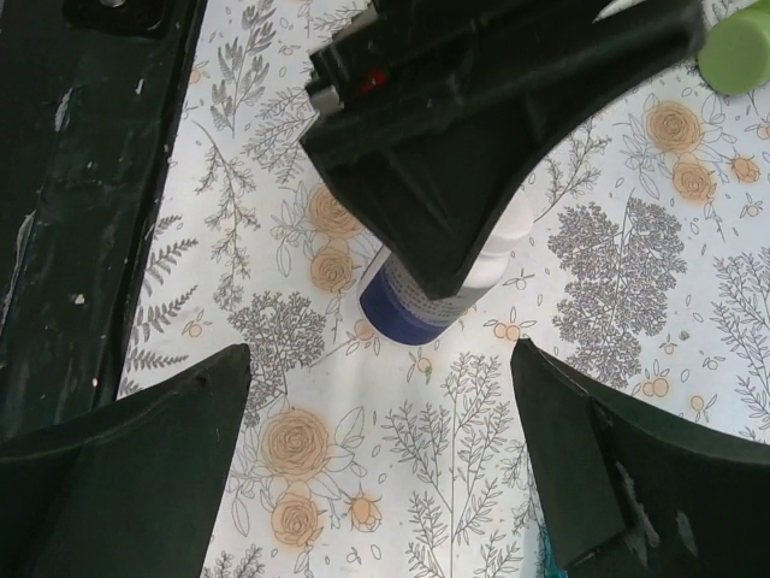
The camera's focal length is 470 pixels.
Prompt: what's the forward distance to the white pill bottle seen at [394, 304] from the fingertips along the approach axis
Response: 51 millimeters

